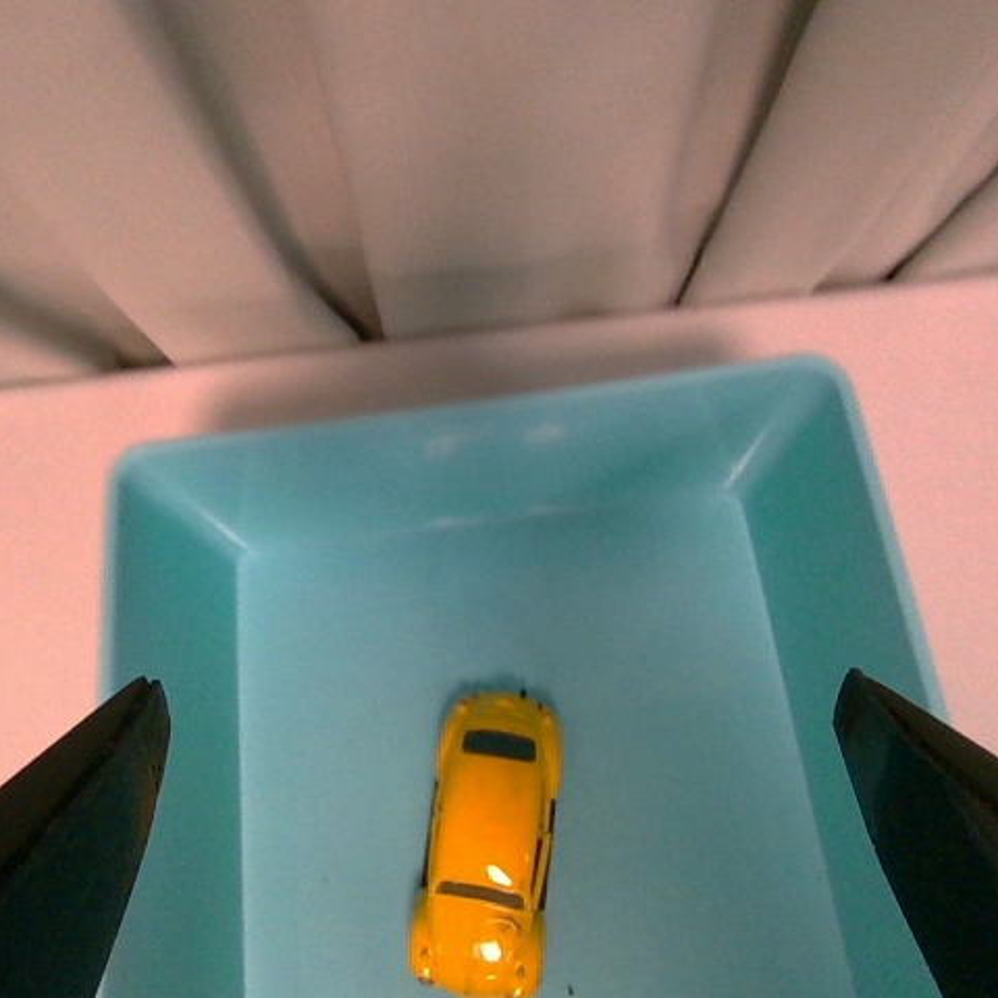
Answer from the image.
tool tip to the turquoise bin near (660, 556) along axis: 22 cm
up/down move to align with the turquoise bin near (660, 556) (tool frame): 13 cm down
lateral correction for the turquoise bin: right
